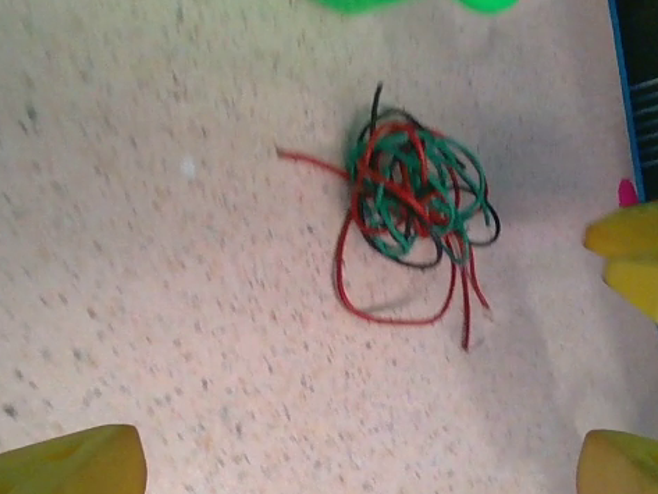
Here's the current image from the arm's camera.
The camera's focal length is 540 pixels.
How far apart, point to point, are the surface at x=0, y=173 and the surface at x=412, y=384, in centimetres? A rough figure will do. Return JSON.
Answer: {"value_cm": 24}
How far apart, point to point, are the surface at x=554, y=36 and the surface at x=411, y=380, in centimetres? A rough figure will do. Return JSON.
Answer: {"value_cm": 43}
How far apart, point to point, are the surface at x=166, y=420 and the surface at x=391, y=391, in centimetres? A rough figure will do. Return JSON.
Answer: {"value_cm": 14}
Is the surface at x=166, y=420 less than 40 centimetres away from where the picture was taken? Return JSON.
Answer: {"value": true}
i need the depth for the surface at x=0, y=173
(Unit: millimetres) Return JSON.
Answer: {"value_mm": 192}
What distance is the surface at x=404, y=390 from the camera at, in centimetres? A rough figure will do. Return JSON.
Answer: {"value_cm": 32}
